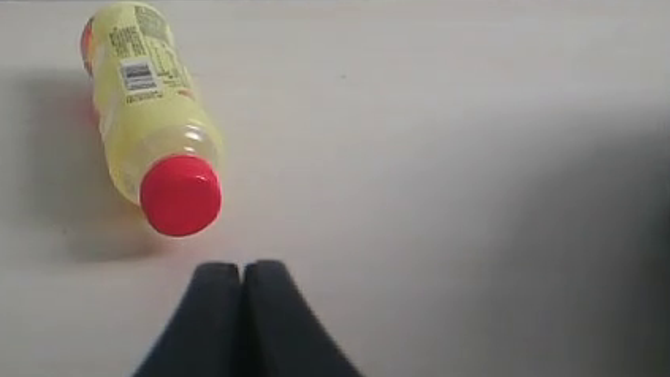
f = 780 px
The horizontal offset in the image from the tool tip to the yellow bottle is 4.8 centimetres left.
Laterally, the red cap lies away from the gripper tips by 2.3 centimetres left.
The forward offset of the yellow bottle from the gripper's fingertips along the gripper's axis is 29.7 centimetres.
The forward distance from the fingertips along the gripper's axis to the red cap is 23.5 centimetres.
